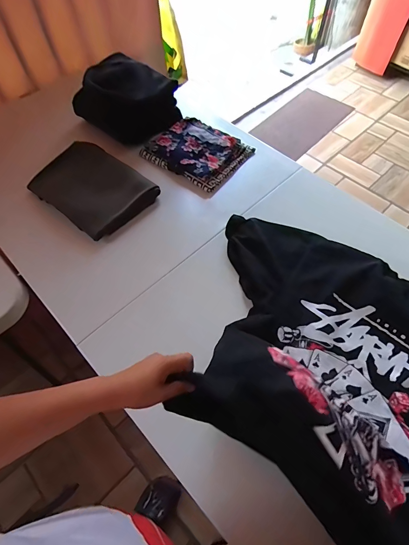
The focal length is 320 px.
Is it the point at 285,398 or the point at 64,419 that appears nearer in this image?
the point at 64,419

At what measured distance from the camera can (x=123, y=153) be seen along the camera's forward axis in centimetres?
95.0

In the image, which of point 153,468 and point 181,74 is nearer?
point 153,468

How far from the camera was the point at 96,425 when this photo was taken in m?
1.244

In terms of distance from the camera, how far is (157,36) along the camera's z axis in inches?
53.01

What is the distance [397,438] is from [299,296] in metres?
0.296

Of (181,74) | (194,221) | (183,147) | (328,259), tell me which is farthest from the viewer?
(181,74)

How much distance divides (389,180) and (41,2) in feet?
6.062

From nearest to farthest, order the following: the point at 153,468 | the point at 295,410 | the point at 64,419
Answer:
1. the point at 64,419
2. the point at 295,410
3. the point at 153,468

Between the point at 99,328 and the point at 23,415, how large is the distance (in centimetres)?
31.0

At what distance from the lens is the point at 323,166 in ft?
6.450

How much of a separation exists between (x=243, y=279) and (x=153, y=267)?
212 millimetres

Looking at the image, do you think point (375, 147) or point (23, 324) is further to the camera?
point (375, 147)

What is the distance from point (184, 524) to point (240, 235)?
976 millimetres

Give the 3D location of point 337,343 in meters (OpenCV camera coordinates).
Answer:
(0.263, 0.141, 0.634)

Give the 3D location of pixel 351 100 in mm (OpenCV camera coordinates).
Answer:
(1048, -1220, 2276)

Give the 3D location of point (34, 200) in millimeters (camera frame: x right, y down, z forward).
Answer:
(-457, -194, 862)

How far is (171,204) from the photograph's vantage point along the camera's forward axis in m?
0.842

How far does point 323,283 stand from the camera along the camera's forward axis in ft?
2.263

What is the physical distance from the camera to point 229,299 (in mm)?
784

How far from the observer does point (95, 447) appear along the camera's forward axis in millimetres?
1210

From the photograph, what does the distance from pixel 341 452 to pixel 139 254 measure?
1.822 ft

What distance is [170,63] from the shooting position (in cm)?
155.7
